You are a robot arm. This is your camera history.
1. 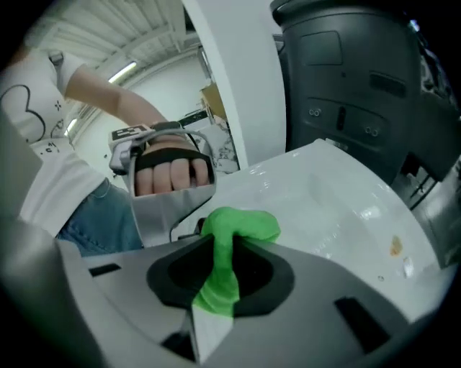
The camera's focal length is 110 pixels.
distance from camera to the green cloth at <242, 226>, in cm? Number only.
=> 9.9
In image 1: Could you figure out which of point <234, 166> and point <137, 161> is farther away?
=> point <234, 166>
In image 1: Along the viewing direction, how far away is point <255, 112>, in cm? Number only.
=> 39.7
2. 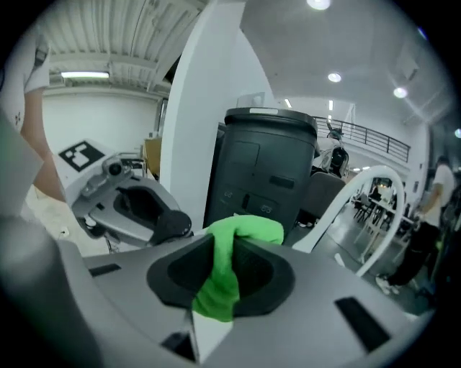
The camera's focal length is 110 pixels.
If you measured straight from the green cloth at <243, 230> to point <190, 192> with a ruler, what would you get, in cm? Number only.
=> 52.4
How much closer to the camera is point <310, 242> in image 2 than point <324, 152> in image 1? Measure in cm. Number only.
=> 9.9
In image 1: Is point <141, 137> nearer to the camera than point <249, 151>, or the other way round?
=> point <141, 137>
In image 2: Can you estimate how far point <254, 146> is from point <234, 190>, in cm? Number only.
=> 26.1
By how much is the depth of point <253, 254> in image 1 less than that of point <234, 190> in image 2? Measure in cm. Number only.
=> 54.3
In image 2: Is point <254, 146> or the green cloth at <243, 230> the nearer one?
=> green cloth at <243, 230>
